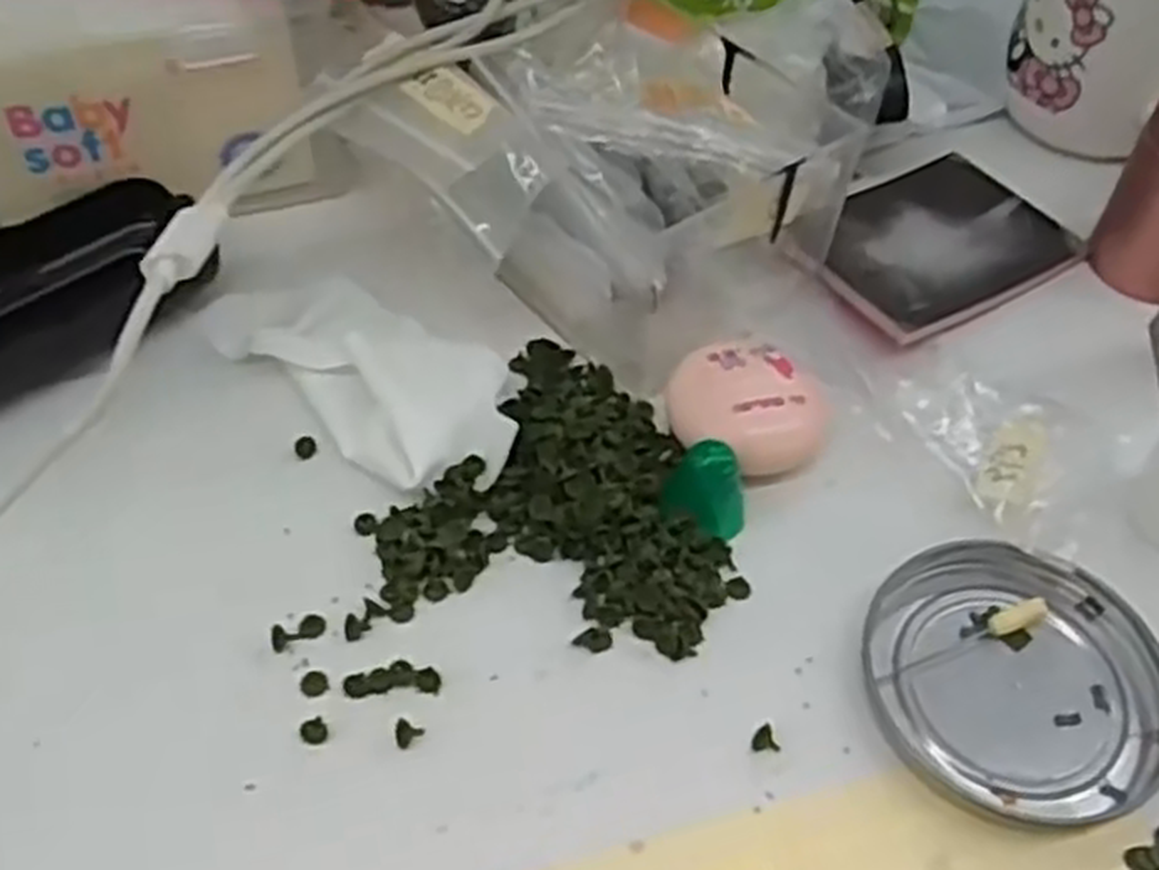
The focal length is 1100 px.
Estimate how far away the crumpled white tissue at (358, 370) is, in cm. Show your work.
Edge pixels: (207, 307), (508, 454)
True span ≈ 10.7 cm
Span in the image = √((508 − 207)² + (454 − 307)²) = 335 px
Depth = focal length × true span ÷ span in the image = 1100 × 10.7 ÷ 335 = 35.1 cm
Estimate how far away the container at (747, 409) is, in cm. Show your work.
Edge pixels: (666, 410), (829, 411)
True span ≈ 4.9 cm
Span in the image = √((829 − 666)² + (411 − 410)²) = 163 px
Depth = focal length × true span ÷ span in the image = 1100 × 4.9 ÷ 163 = 33.1 cm
